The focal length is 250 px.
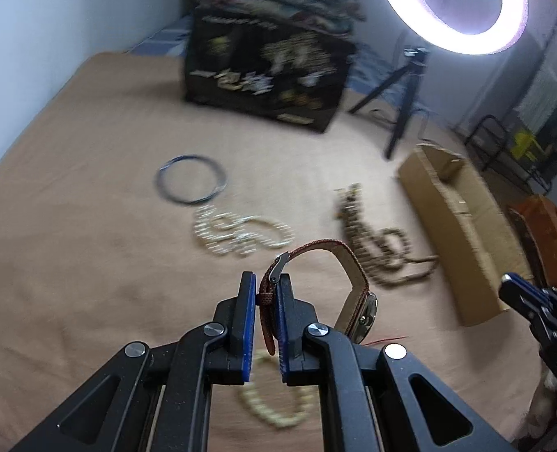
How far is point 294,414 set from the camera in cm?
15.9

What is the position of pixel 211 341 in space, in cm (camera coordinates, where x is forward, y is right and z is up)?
(7.2, -2.1, -3.7)

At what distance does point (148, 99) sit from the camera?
31.4cm

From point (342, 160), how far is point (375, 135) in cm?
13.9

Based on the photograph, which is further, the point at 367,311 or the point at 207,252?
the point at 207,252

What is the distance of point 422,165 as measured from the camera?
11.62 inches

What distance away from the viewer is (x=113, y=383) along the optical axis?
49mm

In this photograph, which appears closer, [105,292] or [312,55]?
[105,292]

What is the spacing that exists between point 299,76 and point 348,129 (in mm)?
141

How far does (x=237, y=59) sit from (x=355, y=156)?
0.728ft

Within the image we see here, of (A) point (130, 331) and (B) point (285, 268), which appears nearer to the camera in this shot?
(A) point (130, 331)

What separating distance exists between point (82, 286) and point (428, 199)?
393 millimetres

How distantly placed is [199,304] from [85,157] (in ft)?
0.73

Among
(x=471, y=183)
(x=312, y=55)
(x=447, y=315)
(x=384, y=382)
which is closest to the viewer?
(x=384, y=382)

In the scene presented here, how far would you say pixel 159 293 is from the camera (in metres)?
0.18

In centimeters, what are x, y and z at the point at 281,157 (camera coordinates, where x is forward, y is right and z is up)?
(31.1, 0.5, 8.6)

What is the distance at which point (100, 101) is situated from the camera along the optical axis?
0.934ft

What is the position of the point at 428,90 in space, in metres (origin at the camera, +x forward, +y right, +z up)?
(1.492, 1.172, 1.018)

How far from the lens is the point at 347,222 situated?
0.889ft

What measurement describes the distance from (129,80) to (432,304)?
56.6 centimetres

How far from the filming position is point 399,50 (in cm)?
125.9

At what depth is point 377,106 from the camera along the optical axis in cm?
51.0

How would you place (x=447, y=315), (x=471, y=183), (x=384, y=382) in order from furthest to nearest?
(x=471, y=183) → (x=447, y=315) → (x=384, y=382)
